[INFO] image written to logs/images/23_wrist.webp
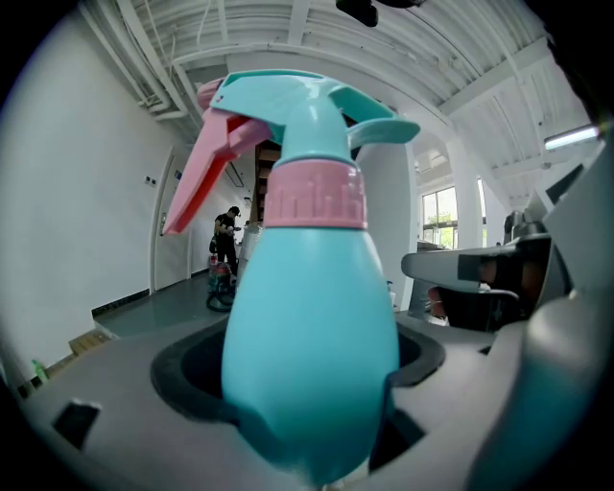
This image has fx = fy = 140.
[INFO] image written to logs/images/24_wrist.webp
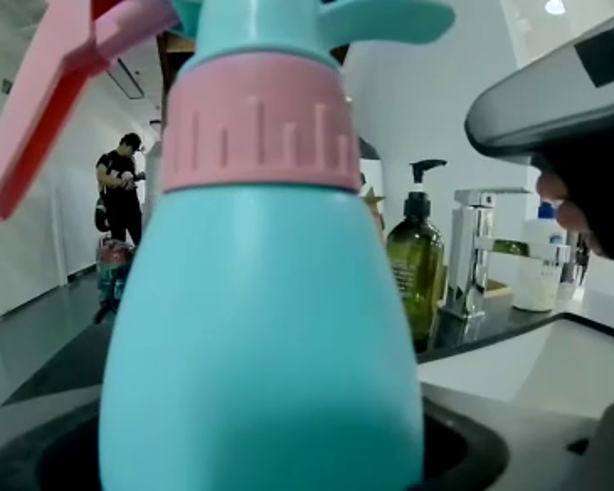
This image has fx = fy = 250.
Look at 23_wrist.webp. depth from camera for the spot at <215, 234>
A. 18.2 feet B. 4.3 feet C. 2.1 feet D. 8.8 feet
D.
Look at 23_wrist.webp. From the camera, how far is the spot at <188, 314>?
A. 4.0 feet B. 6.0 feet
A.
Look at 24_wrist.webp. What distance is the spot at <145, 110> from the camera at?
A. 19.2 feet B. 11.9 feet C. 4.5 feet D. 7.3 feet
B.
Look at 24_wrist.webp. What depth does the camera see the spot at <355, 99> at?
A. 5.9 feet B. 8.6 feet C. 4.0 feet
A.
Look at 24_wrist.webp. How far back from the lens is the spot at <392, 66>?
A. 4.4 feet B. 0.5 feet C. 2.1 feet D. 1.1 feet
A.
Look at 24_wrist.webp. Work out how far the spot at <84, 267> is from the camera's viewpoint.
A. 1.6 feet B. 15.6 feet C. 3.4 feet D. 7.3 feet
D.
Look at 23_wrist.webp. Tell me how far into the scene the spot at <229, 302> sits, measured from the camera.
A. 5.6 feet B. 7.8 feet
A.
